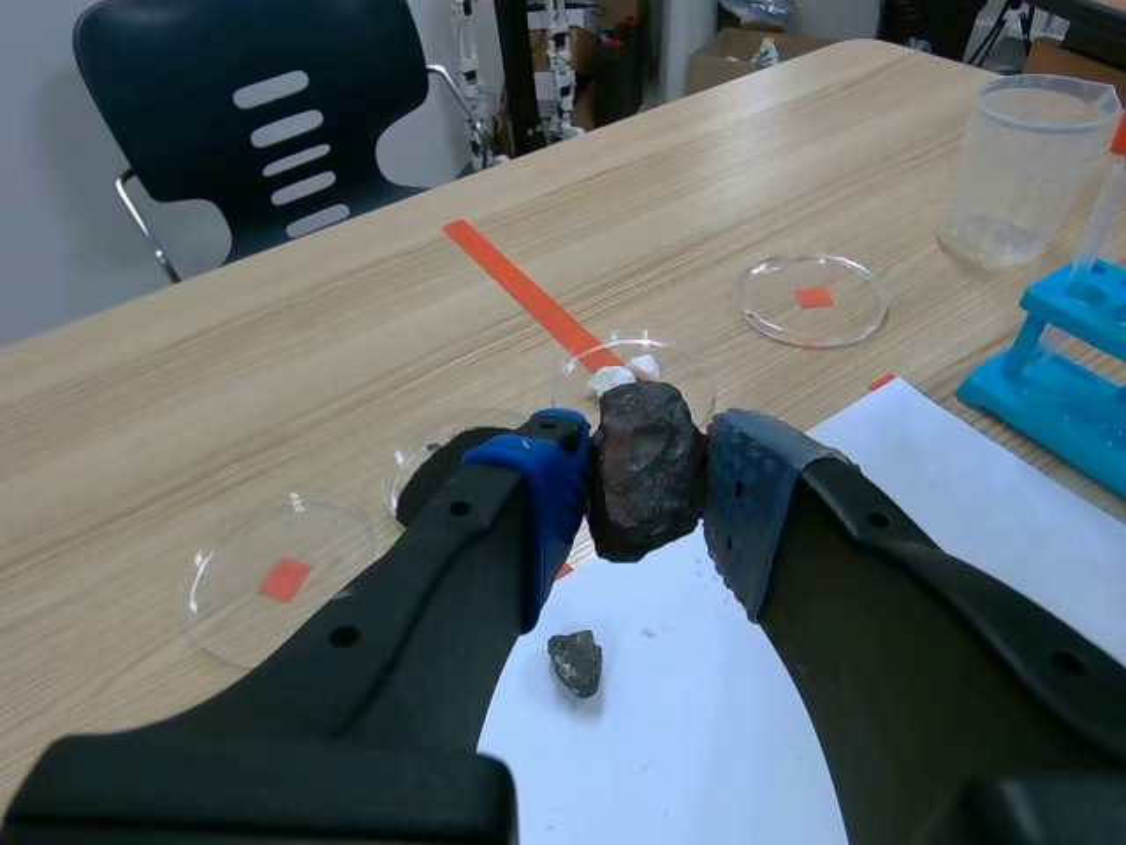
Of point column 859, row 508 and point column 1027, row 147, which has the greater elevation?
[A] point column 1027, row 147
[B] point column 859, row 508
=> [B] point column 859, row 508
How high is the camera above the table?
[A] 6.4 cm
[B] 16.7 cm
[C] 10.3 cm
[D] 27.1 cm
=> [D] 27.1 cm
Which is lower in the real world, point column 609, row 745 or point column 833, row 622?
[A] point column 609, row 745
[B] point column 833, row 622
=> [A] point column 609, row 745
